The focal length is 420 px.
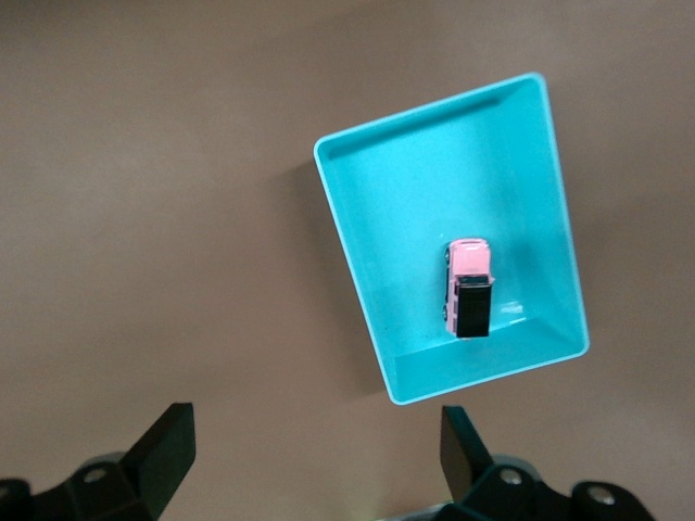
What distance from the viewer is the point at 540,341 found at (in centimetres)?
49.4

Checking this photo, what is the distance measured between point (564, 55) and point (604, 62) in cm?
4.7

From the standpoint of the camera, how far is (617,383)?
56.7 cm

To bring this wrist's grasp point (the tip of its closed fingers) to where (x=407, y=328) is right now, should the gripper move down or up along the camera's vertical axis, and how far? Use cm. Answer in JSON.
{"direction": "down", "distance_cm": 2.6}

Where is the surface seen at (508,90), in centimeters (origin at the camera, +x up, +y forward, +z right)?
(17.7, 43.1, 16.4)

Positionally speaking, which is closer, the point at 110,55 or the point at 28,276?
the point at 110,55

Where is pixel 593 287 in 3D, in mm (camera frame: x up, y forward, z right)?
(-32, 541, 315)

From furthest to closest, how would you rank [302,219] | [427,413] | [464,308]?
1. [427,413]
2. [302,219]
3. [464,308]

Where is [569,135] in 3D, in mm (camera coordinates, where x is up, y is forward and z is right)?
(152, 499, 262)

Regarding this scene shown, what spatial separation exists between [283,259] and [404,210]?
0.163m

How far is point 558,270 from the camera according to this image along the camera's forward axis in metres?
0.469

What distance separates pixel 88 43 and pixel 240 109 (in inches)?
7.35

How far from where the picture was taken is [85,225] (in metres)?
0.523

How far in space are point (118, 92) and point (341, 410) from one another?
1.611ft

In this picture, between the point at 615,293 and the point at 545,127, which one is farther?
the point at 615,293

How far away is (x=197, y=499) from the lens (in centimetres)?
62.0

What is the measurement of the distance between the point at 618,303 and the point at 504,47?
13.90 inches

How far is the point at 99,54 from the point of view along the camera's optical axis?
48.1 centimetres

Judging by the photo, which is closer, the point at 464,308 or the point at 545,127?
the point at 545,127

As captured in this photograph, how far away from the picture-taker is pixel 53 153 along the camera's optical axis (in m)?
0.503

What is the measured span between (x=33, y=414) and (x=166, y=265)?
0.302 m

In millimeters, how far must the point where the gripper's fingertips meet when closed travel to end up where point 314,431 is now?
464

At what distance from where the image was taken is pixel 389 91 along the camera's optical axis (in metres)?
0.490

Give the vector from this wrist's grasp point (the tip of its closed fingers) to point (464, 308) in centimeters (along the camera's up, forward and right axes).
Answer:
(0.7, 31.4, 14.0)

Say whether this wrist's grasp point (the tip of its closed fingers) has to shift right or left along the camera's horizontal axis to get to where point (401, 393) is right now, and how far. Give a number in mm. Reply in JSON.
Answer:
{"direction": "right", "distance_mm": 70}

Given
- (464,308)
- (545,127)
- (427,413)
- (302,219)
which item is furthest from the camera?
(427,413)

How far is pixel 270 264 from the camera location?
21.06 inches
